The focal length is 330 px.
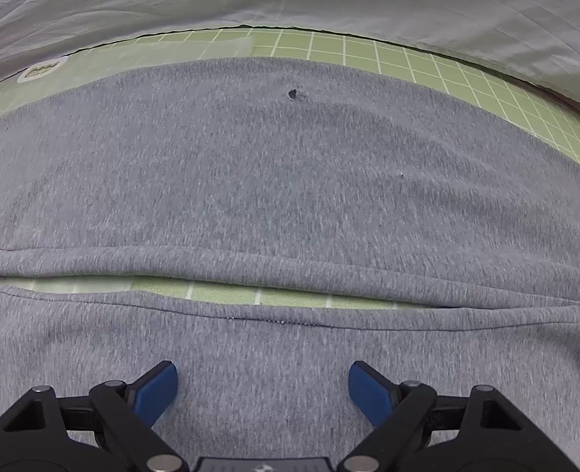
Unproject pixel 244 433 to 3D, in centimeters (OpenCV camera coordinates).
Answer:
(-1.9, 8.8, 12.9)

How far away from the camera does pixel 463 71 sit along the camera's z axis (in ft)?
1.158

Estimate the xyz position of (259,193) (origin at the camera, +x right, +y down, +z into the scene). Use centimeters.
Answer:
(-1.9, -2.7, 21.2)

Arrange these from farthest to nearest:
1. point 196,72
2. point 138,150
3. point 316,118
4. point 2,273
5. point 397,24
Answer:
point 397,24
point 196,72
point 316,118
point 138,150
point 2,273

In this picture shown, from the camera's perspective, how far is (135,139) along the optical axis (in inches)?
9.50

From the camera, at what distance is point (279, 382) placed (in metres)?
0.143

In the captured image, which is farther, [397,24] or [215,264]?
[397,24]

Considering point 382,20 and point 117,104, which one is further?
point 382,20

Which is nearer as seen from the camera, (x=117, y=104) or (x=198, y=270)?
(x=198, y=270)

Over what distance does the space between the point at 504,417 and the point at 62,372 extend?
7.60 inches

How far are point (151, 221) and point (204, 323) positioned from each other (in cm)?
8.2

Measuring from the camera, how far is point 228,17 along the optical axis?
36.9 cm

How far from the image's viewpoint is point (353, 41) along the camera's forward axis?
0.358 metres

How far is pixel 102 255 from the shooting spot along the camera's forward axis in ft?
0.577

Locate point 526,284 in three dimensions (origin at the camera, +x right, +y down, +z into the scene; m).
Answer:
(0.154, 0.024, 0.174)

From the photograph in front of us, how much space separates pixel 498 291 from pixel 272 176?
0.162 metres

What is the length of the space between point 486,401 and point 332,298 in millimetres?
100

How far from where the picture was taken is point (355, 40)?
14.22 inches

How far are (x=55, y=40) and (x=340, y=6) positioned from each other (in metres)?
0.405

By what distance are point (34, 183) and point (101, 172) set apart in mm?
71

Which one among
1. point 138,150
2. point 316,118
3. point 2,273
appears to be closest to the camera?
point 2,273

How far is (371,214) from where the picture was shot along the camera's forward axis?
0.204m

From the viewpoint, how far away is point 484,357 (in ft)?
0.504
